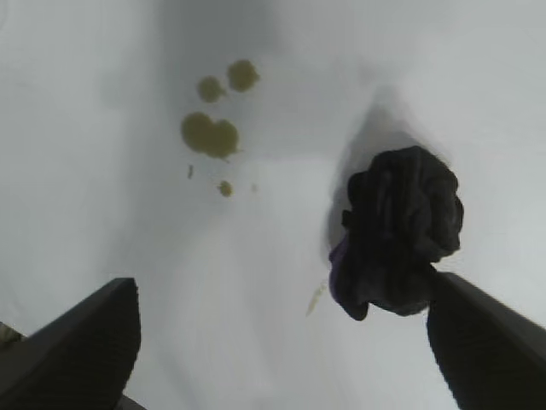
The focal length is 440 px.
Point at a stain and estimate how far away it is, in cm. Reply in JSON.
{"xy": [213, 138], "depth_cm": 28.7}
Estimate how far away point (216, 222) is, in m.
0.297
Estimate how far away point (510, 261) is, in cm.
25.2
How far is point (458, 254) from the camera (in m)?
0.258
